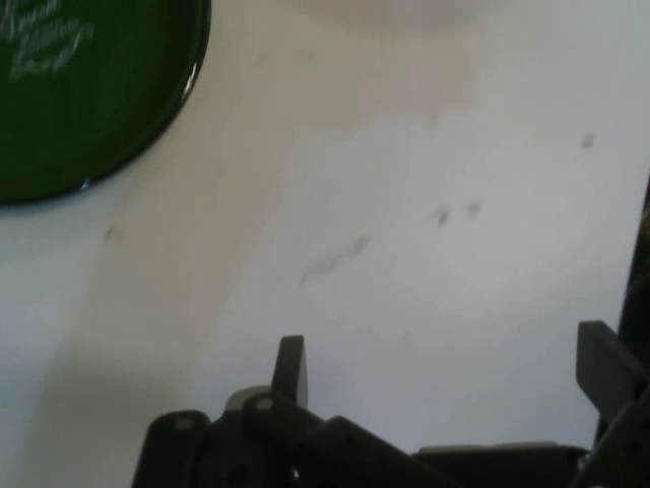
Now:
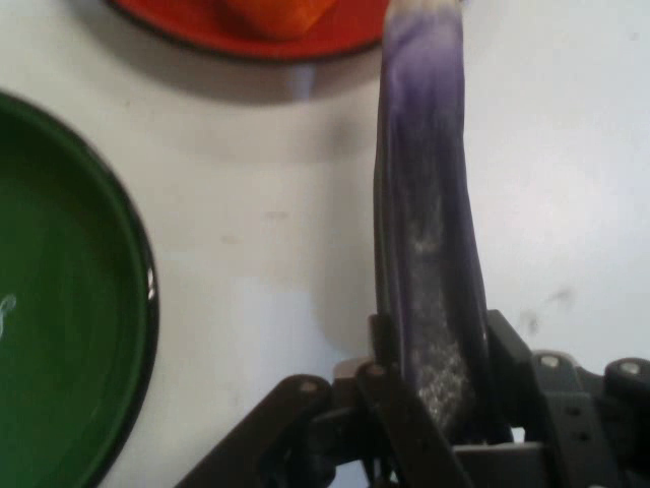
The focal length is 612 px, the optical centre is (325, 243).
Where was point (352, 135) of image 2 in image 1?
[384, 32]
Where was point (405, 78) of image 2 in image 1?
out of view
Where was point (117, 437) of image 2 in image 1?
[135, 151]
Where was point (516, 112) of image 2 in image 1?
[506, 70]
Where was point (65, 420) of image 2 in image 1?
[97, 133]
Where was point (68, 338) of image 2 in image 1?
[121, 78]
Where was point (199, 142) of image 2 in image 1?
out of view
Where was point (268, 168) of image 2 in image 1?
[313, 27]
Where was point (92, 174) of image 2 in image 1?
out of view
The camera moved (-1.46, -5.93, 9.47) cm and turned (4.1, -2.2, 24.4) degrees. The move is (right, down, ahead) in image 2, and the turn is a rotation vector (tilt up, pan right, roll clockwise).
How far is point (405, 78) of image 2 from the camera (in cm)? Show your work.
Same point in image 1: out of view, so can't triangulate
Estimated depth ≈ 19.4 cm
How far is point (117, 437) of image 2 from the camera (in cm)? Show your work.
Same point in image 1: (135, 151)
Lens distortion: small
Corrected for the turn = (135, 151) rotated by (-4.1, 2.2, -24.4) degrees = (149, 275)
Shift in y = 275 - 437 = -162 px
Pixels from centre = 275 - 243 = 32 px
Depth = (focal length * move down - pixels from centre * move ahead) / shift = (612 * (-5.93) - 32 * 9.47) / (-162) = (-3629.16 - 303.04) / (-162) = -3932.2 / (-162) = 24.3 cm
